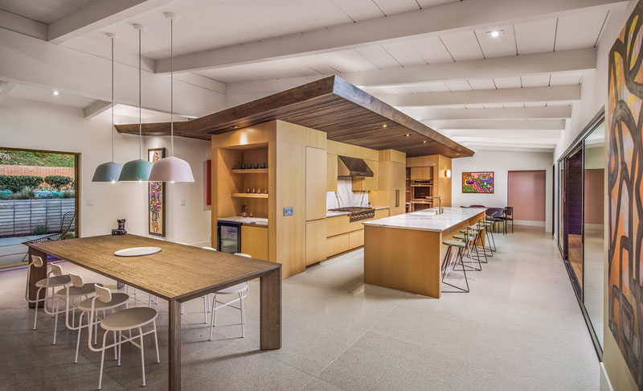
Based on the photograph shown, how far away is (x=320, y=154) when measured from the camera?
5637 mm

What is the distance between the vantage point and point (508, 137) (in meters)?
7.76

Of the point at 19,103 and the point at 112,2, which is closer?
the point at 112,2

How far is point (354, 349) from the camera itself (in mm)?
2812

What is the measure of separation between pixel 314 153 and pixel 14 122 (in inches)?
207

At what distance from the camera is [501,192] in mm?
11266

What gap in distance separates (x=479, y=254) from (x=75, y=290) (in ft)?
22.0

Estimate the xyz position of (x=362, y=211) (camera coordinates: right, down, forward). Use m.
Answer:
(0.90, 0.35, 7.09)

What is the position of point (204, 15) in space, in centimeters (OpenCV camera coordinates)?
(-109, -168, 298)

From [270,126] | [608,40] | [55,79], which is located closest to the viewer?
[608,40]

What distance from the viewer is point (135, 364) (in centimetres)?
259

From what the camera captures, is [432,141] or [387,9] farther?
[432,141]

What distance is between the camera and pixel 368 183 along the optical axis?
809 cm

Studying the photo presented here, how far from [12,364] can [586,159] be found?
231 inches

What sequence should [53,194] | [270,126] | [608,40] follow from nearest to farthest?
[608,40] < [270,126] < [53,194]

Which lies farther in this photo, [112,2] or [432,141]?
[432,141]

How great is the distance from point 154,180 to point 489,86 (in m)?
4.44

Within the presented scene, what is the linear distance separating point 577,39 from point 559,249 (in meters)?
5.69

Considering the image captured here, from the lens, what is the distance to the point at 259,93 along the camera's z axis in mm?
5059

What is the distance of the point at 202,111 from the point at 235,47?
5.92 feet

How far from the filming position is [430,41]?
10.7ft

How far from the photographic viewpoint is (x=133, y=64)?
13.5 ft

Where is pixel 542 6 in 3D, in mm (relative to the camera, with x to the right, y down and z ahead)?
(1531, -1308, 2219)
